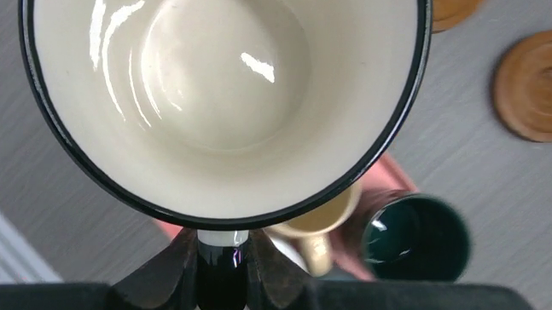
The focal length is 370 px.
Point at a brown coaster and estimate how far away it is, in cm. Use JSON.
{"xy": [543, 72], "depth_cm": 36.2}
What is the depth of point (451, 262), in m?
0.32
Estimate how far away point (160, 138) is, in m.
0.11
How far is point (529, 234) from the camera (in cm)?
38.4
